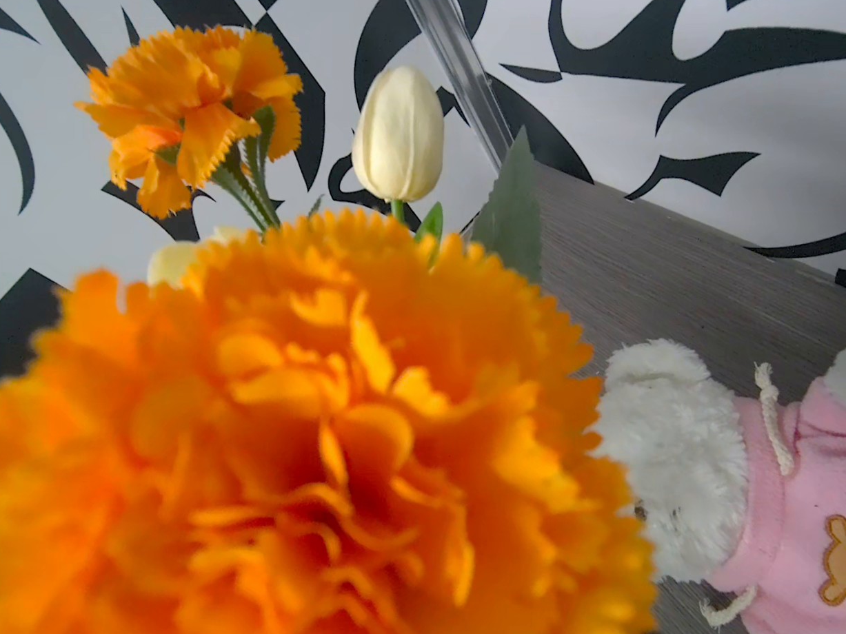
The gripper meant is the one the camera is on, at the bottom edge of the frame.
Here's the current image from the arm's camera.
Compared with the jaws, the cream tulip at [397, 134] is off to the left.
The forward offset of the cream tulip at [397, 134] from the gripper's fingertips along the gripper's pointing direction is 12.4 cm.
